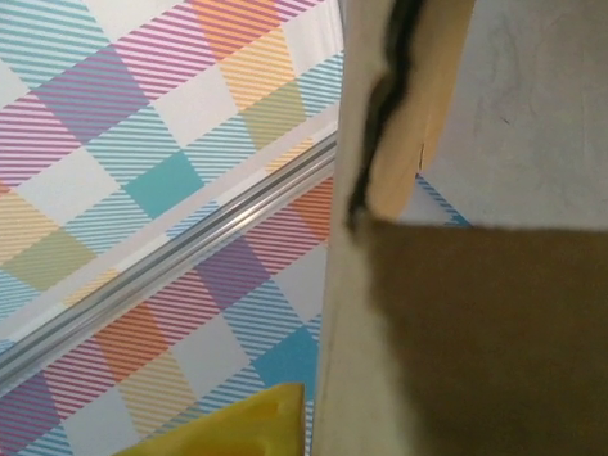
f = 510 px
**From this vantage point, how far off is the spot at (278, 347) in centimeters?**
68.7 centimetres

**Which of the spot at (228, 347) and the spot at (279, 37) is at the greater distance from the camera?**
The spot at (228, 347)

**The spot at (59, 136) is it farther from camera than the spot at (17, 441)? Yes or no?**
No

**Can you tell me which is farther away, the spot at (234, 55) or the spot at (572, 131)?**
The spot at (234, 55)

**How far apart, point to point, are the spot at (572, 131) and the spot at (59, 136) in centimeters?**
48.6 centimetres

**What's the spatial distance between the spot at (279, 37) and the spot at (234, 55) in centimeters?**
6.0 centimetres

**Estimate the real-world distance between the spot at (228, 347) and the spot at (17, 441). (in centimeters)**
31.6 centimetres

